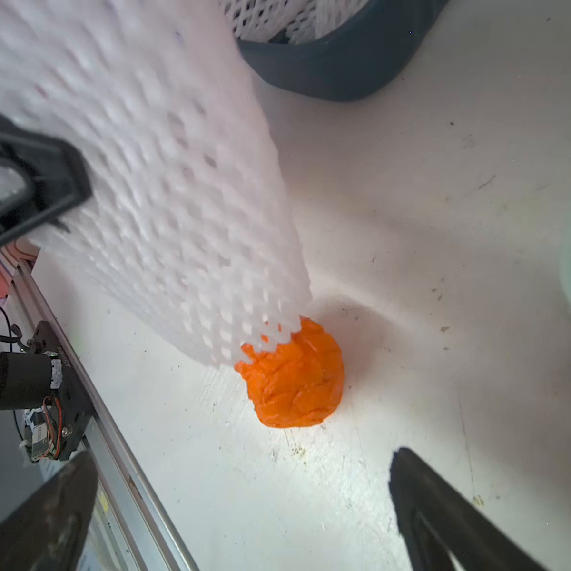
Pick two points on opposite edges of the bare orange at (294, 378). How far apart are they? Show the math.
Physical size ~ 5.3 cm
Edge pixels: (250, 399), (342, 356)
Apparent size = sqrt((342 - 250)**2 + (399 - 356)**2) = 102 px
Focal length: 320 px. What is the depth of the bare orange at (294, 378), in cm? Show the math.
Depth = focal length * physical size / apparent size = 320 * 5.3 / 102 = 16.6 cm
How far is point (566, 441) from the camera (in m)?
0.137
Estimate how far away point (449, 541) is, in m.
0.069
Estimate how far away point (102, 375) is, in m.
0.363
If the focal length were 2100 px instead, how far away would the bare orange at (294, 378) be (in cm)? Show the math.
Depth = focal length * physical size / apparent size = 2100 * 5.3 / 102 = 109.1 cm
